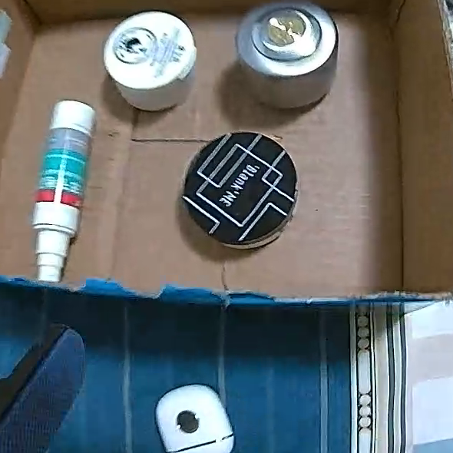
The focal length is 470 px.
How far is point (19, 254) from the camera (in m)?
0.308
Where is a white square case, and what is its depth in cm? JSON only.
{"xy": [195, 428], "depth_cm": 25.8}
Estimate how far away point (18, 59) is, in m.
0.345
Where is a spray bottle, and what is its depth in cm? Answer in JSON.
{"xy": [64, 180], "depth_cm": 29.5}
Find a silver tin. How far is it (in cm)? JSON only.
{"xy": [287, 54], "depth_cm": 29.0}
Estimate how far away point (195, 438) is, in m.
0.255
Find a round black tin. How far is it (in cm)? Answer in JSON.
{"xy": [241, 190], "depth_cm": 28.7}
